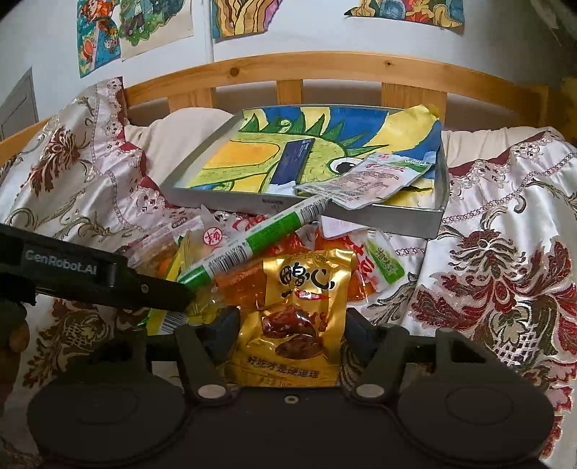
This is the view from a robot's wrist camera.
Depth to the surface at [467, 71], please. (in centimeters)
30.9 centimeters

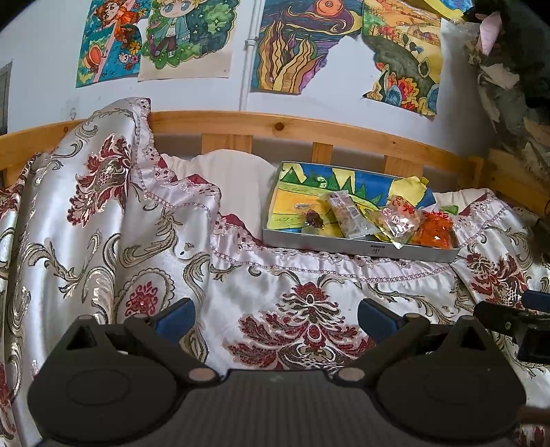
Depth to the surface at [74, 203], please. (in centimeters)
24.1 centimeters

